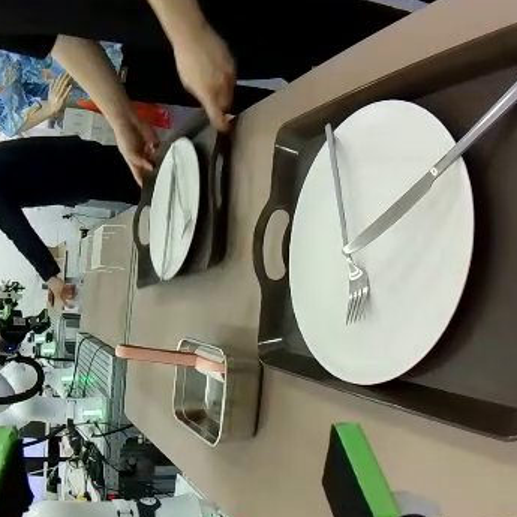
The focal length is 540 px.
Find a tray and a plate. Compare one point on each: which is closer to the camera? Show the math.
Tray: pixel (483, 381), depth ≈ 35.9 cm
Plate: pixel (177, 210), depth ≈ 98.7 cm
Compare the depths: 35.9 < 98.7
Closer: tray
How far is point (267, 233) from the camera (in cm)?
70.8
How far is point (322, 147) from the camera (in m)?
0.555
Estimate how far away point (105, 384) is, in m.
2.356
